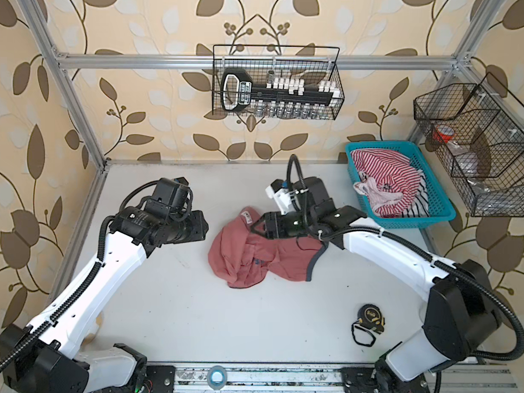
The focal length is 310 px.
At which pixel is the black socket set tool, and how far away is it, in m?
(277, 97), 0.855 m
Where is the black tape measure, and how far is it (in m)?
(360, 326), 0.835 m
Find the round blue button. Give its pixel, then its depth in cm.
(217, 377), 77.1 cm
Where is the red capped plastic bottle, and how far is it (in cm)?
(474, 165), 80.3 cm
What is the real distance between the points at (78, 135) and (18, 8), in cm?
41.0
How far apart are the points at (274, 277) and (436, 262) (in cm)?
50.1
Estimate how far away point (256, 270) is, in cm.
92.5
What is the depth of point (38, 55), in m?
0.90
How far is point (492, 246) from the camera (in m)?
0.84
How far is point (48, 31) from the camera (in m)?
0.88
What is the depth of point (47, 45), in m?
0.89
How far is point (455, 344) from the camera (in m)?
0.45
